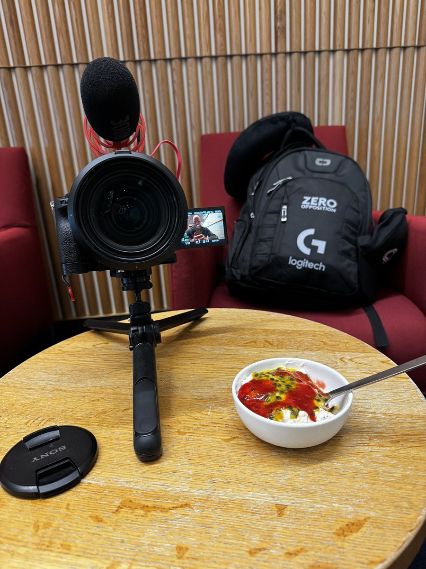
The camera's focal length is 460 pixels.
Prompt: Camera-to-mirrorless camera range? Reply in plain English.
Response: 0.474 meters, roughly.

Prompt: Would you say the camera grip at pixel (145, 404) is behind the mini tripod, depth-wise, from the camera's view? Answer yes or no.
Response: no

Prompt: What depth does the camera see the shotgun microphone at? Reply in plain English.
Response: The depth is 0.478 meters.

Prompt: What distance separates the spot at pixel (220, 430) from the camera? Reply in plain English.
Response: Roughly 0.416 meters.

